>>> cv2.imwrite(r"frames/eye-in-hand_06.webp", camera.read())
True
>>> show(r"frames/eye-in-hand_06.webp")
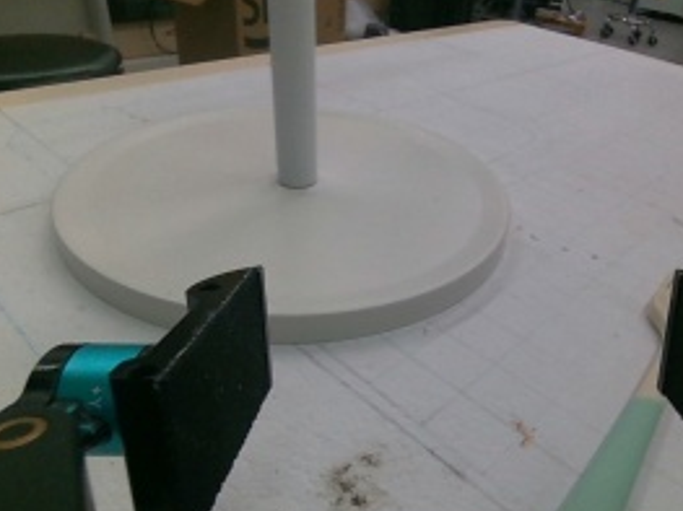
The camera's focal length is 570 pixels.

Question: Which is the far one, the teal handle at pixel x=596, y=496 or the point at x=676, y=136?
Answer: The point at x=676, y=136

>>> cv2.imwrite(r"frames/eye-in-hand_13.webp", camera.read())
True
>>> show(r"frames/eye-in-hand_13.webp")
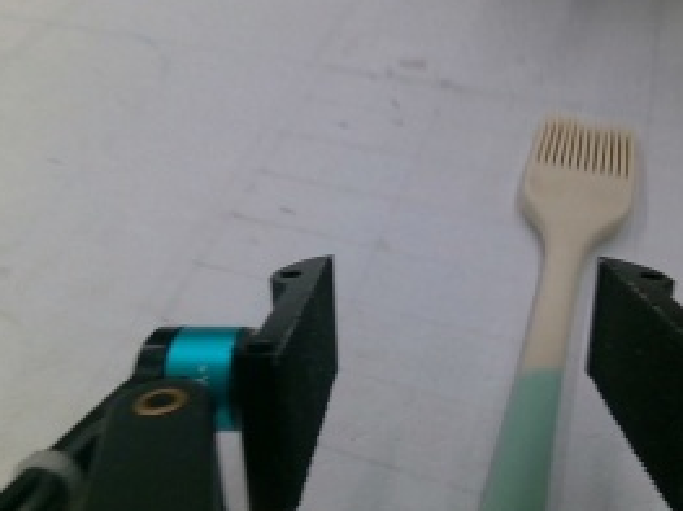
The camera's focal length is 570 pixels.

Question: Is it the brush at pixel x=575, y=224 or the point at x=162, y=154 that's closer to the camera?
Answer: The brush at pixel x=575, y=224

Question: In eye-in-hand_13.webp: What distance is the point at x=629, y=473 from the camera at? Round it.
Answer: 11 centimeters

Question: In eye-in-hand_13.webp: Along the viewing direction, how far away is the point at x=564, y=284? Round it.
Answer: 14 centimeters

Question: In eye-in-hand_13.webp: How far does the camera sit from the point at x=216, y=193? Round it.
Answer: 18 centimeters

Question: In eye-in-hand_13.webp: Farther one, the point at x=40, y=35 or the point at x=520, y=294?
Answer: The point at x=40, y=35

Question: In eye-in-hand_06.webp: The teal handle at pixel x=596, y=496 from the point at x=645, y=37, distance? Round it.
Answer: 459 centimeters

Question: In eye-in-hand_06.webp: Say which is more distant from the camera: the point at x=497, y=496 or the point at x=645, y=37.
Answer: The point at x=645, y=37

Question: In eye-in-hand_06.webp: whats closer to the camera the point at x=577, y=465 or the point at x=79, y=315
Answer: The point at x=577, y=465

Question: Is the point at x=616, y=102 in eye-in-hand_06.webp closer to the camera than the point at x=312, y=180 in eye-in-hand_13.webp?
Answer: No

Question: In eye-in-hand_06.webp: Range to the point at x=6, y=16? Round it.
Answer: 174 centimeters

